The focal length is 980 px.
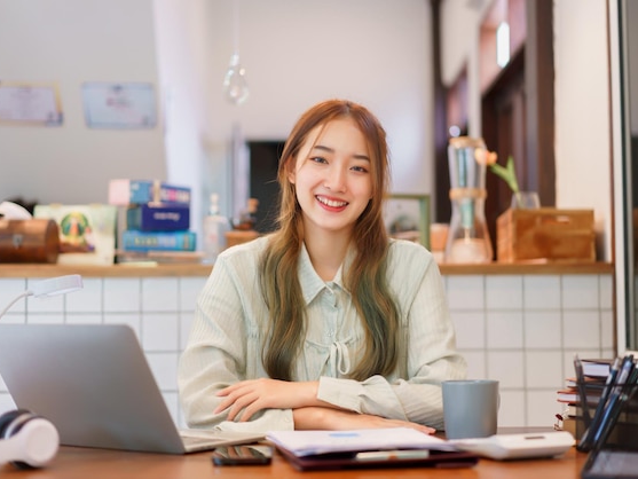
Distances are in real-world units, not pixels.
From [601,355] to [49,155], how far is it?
2988 millimetres

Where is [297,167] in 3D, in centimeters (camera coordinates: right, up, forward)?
(-5, 15, 206)

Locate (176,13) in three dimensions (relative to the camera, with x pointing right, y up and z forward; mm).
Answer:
(-789, 1256, 5442)

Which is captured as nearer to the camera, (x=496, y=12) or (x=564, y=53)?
(x=564, y=53)

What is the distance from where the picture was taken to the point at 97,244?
3401 millimetres

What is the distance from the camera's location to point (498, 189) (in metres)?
6.18

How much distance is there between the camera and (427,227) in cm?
356

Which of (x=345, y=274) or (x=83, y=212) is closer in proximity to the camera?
(x=345, y=274)

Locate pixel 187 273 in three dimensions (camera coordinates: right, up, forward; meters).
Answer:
(-0.43, -0.11, 3.23)

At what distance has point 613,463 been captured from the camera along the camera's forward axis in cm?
109

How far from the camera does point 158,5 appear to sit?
4.70 meters

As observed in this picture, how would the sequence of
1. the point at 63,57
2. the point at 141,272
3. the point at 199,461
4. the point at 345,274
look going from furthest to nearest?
the point at 63,57, the point at 141,272, the point at 345,274, the point at 199,461

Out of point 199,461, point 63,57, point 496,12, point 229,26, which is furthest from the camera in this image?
point 229,26

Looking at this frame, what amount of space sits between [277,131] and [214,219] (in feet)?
11.5

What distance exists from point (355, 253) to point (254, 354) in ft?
0.97

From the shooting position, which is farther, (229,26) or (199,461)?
(229,26)

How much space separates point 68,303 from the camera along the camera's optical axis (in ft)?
10.5

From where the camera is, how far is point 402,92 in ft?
24.4

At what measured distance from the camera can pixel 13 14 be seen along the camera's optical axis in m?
4.41

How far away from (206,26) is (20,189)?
2.68 m

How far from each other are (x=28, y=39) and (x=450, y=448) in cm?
384

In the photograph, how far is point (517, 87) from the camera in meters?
5.60

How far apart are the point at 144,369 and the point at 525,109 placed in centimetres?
457
